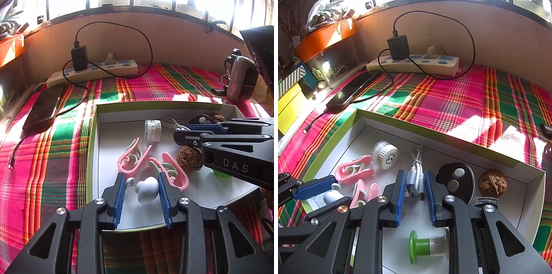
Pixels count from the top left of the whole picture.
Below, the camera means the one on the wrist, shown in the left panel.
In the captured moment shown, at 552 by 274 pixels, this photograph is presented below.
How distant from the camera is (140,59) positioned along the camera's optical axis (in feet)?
1.288

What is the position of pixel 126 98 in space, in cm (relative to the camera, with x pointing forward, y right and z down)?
(23.2, -2.0, -7.1)

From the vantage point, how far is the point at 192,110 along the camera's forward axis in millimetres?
187

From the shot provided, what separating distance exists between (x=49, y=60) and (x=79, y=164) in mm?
412

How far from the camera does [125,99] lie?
231 mm

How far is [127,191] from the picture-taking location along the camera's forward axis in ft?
0.408

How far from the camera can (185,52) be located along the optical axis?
38.4 centimetres

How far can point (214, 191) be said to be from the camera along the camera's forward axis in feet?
0.402

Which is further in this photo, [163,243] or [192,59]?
[192,59]

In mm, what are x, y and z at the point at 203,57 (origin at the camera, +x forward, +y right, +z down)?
(399, 262, -322)

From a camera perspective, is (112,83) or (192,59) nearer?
(112,83)

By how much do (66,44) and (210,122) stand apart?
0.454 metres

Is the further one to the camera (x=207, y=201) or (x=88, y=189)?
(x=207, y=201)

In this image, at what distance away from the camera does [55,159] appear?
0.147 metres

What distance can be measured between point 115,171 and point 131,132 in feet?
0.199

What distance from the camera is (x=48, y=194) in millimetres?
114

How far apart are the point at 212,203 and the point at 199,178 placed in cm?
3.4
